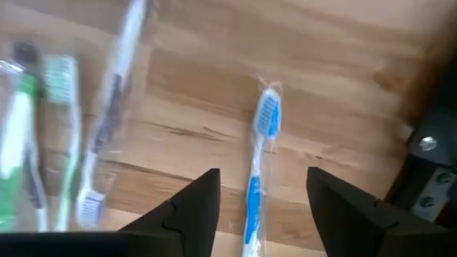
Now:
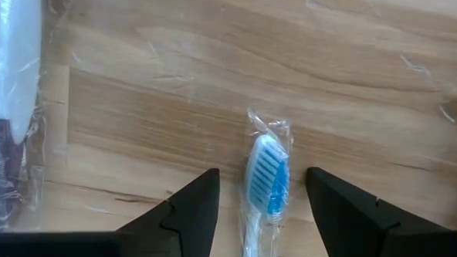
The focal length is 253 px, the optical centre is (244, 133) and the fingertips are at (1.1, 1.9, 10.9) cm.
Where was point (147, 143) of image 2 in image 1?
[194, 95]
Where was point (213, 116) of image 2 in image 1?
[236, 79]
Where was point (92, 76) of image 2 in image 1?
[164, 52]
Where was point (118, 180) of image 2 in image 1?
[173, 119]
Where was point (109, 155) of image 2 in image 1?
[169, 102]
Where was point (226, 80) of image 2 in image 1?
[245, 57]
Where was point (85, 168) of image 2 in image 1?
[153, 111]
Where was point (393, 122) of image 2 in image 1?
[343, 85]
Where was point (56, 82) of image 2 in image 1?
[143, 55]
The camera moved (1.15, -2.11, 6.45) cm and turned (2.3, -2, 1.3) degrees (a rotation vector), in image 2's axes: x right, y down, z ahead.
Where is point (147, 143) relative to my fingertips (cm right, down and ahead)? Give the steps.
Same point in image 1: (194, 95)
Lens distortion: small
Without the rotation = (194, 95) rotated by (-2.3, 2, -1.3) degrees = (203, 107)
Disparity in x = 203 − 147 = 56 px
Pixels from centre = 203 − 244 = -41 px
Depth = (focal length × move right − pixels from centre × move ahead) / disparity = (253 × 1.15 − (-41) × 6.45) / 56 = (290.95 − (-264.45)) / 56 = 555.4 / 56 = 9.9 cm
Right of the camera = (x − centre x) × depth / focal length = (147 − 244) × 9.9 / 253 = -3.8 cm
Down from the camera = (y − centre y) × depth / focal length = (143 − 133) × 9.9 / 253 = 0.4 cm
Offset = (right, down, depth) − fingertips = (-3.8, 0.4, 9.9) − (1.1, 1.9, 10.9) = (-4.9, -1.5, -1.0) cm
Between the fingers? maybe
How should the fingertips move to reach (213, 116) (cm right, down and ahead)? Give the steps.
Same point in image 1: (236, 79)
Lens distortion: small
Without the rotation = (236, 79) rotated by (-2.3, 2, -1.3) degrees = (244, 90)
Disparity in x = 244 − 213 = 31 px
Pixels from centre = 244 − 244 = 0 px
Depth = (focal length × move right − pixels from centre × move ahead) / disparity = (253 × 1.15 − 0 × 6.45) / 31 = (290.95 − 0) / 31 = 290.95 / 31 = 9.4 cm
Right of the camera = (x − centre x) × depth / focal length = (213 − 244) × 9.4 / 253 = -1.2 cm
Down from the camera = (y − centre y) × depth / focal length = (116 − 133) × 9.4 / 253 = -0.6 cm
Offset = (right, down, depth) − fingertips = (-1.2, -0.6, 9.4) − (1.1, 1.9, 10.9) = (-2.3, -2.5, -1.5) cm
Between the fingers? no
